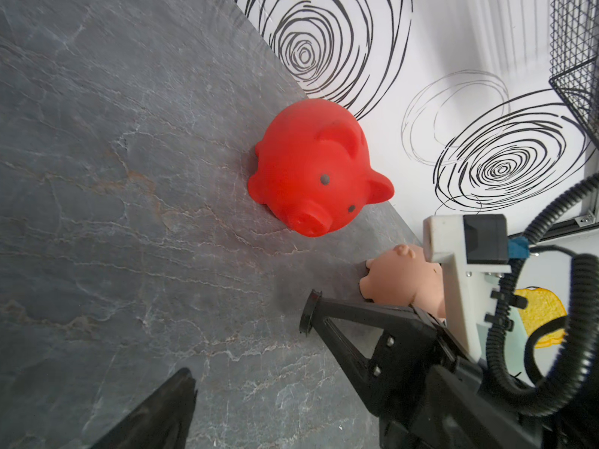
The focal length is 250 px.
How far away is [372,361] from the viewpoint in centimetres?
17.3

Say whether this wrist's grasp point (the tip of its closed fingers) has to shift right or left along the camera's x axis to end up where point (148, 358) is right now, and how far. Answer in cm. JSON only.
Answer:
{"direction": "left", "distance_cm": 8.5}

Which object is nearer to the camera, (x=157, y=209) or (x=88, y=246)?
(x=88, y=246)

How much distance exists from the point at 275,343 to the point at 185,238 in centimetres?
10.5

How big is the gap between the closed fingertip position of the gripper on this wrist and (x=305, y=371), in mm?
146

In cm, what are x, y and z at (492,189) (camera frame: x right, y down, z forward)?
(48.7, -8.3, 61.2)

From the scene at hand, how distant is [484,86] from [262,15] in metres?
0.389

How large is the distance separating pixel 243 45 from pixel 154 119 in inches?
7.17

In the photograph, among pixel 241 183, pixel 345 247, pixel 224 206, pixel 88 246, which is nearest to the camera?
pixel 88 246

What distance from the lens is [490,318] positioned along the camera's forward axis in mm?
160

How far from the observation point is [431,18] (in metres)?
0.365

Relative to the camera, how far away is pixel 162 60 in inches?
8.13

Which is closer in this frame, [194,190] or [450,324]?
[450,324]

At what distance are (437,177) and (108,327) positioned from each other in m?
0.653

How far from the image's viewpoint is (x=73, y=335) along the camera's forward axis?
119 mm

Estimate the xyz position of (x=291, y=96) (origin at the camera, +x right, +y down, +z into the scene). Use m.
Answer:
(-0.010, -0.172, 0.364)

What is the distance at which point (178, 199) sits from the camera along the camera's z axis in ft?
0.590

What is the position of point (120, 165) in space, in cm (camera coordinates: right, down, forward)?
(-10.8, -3.3, 15.8)

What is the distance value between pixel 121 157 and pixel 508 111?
0.610 metres

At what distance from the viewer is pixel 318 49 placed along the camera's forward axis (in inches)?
15.92

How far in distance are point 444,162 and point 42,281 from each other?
649 millimetres

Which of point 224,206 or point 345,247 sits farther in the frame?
point 345,247

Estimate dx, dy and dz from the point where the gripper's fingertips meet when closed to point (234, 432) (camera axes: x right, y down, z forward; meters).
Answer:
(-0.045, 0.072, 0.065)

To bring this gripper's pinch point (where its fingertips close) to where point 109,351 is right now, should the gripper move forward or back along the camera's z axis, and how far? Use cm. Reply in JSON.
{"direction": "forward", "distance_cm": 3.2}

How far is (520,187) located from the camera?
0.599m

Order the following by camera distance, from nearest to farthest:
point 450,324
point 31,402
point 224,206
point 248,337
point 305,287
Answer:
point 31,402 < point 450,324 < point 248,337 < point 224,206 < point 305,287

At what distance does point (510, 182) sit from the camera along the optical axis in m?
0.591
